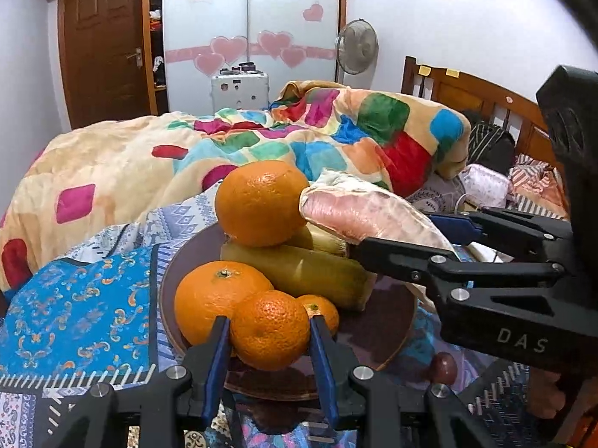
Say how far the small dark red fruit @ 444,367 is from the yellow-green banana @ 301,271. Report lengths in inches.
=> I get 4.7 inches.
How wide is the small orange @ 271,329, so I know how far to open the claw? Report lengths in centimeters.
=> I'd say 3.3 centimeters.
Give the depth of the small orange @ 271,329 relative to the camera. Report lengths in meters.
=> Roughly 0.101 meters.
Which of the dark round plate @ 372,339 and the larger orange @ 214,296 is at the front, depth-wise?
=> The larger orange is closer to the camera.
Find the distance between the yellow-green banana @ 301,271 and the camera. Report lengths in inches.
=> The camera is 6.8 inches from the yellow-green banana @ 301,271.
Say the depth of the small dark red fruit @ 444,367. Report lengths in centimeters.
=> Estimated at 13.3 centimeters.
